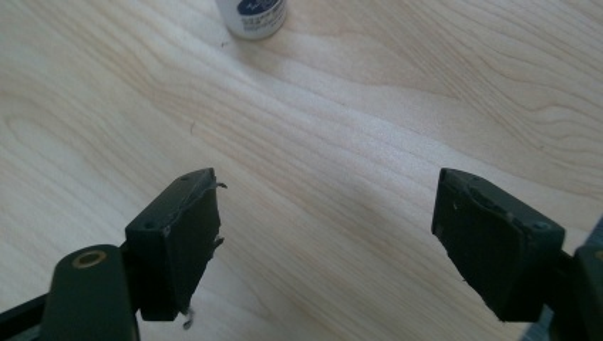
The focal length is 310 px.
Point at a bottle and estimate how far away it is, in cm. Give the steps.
Position in the image: (252, 17)
Edge pixels: (223, 20), (283, 20)
Apparent size = 283 - 223 = 60 px
Real size: about 2.6 cm
Distance = focal length * real size / apparent size = 310 * 2.6 / 60 = 13.4 cm
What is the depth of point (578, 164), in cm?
14.5
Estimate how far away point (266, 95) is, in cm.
14.4
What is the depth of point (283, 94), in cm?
14.4
